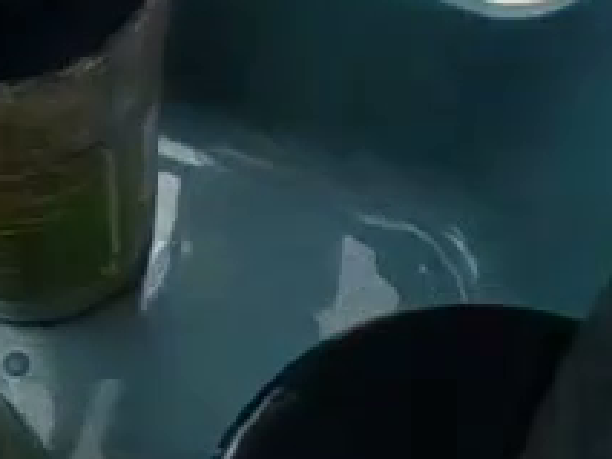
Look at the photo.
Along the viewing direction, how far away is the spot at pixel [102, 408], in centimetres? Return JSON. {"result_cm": 16.9}
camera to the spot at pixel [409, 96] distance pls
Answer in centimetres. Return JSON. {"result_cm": 17.0}
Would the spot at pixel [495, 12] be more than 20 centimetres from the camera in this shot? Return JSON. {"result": false}
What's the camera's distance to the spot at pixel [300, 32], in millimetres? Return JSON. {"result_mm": 164}
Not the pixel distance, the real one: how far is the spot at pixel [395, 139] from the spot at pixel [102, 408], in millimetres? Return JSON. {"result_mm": 75}
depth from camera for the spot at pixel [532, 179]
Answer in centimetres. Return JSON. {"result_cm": 17.2}
